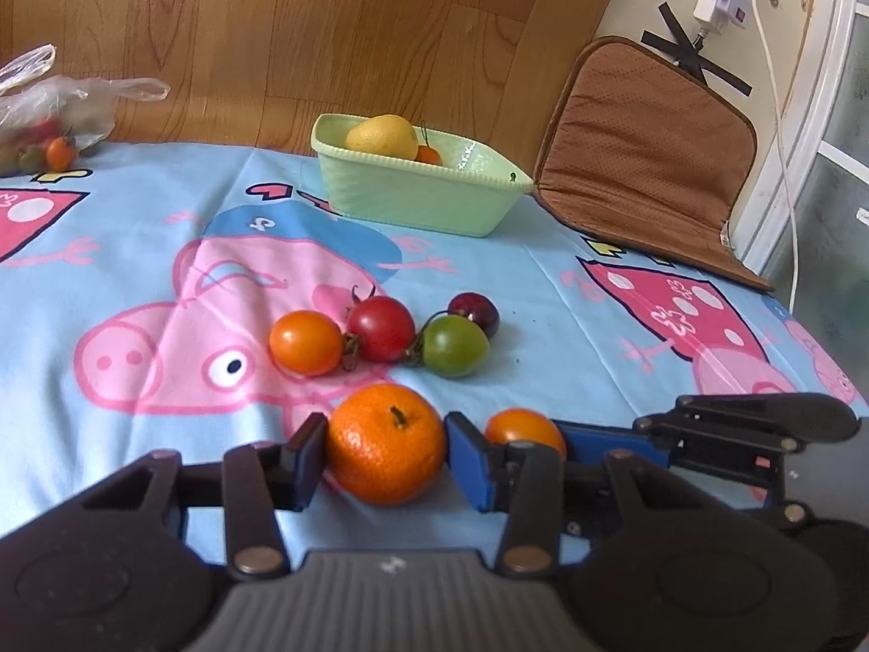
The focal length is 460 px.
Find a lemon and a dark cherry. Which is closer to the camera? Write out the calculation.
Lemon: pixel (383, 137), depth ≈ 37.1 cm
Dark cherry: pixel (474, 312), depth ≈ 22.7 cm
Compare the depths: 22.7 < 37.1
Closer: dark cherry
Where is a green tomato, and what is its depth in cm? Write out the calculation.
Pixel: (455, 346)
Edge pixels: (421, 346), (489, 346)
Span in pixels = 489 - 421 = 68 px
Real span ≈ 3.2 cm
Depth = focal length · real span / span in pixels = 460 · 3.2 / 68 = 21.6 cm
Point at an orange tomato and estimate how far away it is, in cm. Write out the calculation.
Pixel: (305, 343)
Edge pixels: (268, 343), (344, 343)
Span in pixels = 344 - 268 = 76 px
Real span ≈ 3.2 cm
Depth = focal length · real span / span in pixels = 460 · 3.2 / 76 = 19.4 cm
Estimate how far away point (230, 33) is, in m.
0.400
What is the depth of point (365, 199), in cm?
32.2
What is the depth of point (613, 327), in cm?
28.4
